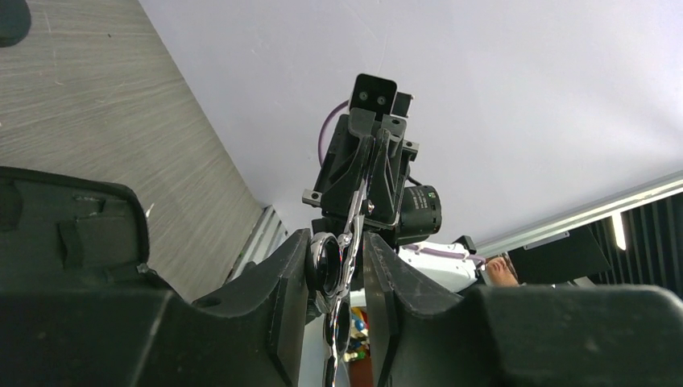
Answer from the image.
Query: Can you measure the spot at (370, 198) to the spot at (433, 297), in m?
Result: 0.173 meters.
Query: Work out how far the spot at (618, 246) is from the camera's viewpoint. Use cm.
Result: 286.0 centimeters.
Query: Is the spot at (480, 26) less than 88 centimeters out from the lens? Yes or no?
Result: Yes.
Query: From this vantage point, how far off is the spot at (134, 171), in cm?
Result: 43.6 centimeters.
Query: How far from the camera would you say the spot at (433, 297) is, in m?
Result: 0.073 meters.
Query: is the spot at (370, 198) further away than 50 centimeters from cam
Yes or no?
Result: No.
